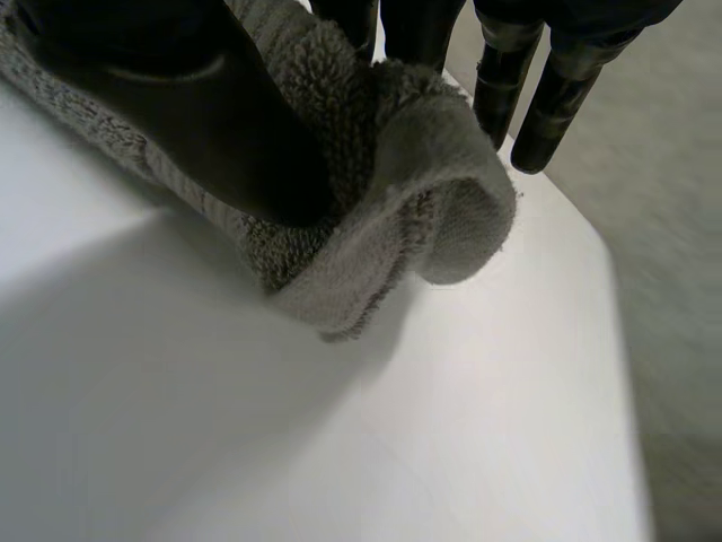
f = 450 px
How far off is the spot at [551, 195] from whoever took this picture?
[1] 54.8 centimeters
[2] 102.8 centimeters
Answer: 1
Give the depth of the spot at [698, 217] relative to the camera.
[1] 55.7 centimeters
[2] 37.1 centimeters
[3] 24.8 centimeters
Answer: 1
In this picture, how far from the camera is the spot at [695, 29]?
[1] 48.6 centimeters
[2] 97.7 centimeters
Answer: 1
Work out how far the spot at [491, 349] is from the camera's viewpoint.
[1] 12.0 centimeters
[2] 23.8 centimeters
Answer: 2
